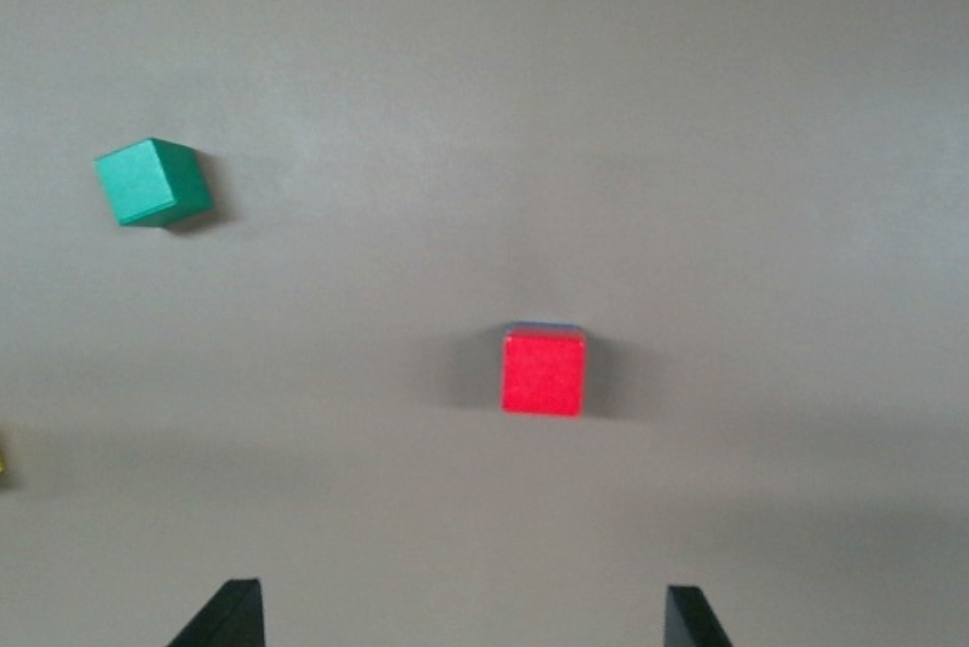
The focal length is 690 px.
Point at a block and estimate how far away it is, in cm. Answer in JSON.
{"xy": [151, 179], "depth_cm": 48.2}
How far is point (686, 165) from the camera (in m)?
0.489
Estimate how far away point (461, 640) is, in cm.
56.3
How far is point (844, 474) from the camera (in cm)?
51.0
